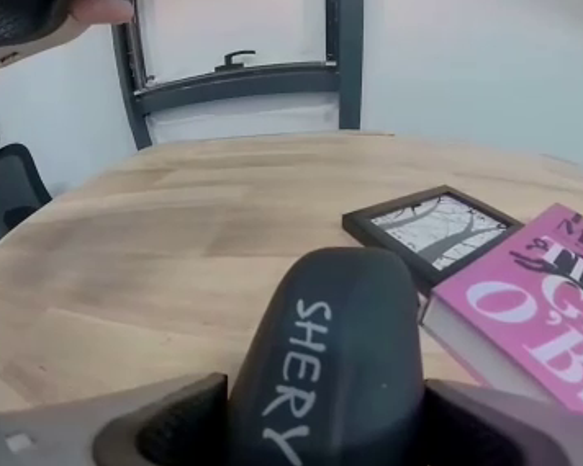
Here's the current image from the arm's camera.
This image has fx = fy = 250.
between the surface at 261,236 and the surface at 292,332 which is further from camera -> the surface at 261,236
Could you estimate how far the surface at 451,296 is from the camera, in inches? -> 4.1 in
Tell me if the surface at 519,112 is farther away than the surface at 289,461. -> yes
